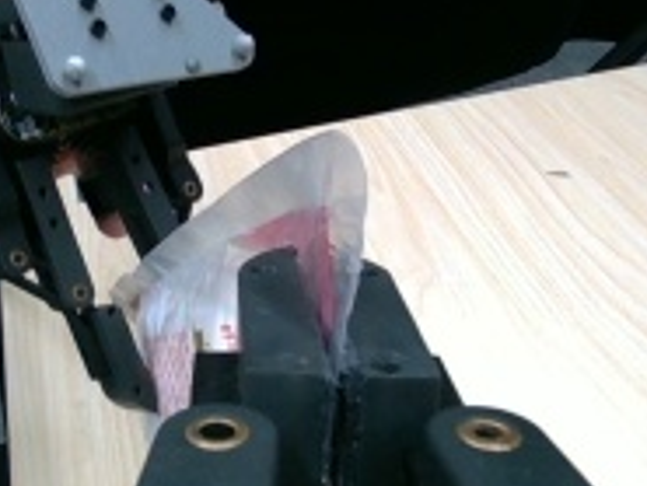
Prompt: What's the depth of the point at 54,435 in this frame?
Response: The camera sees the point at 54,435 at a depth of 37.1 cm.

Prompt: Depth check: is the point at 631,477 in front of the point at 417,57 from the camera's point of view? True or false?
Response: true

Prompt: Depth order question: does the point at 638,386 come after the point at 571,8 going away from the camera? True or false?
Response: false

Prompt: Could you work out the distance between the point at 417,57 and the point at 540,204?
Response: The vector from the point at 417,57 to the point at 540,204 has a length of 97.4 cm.

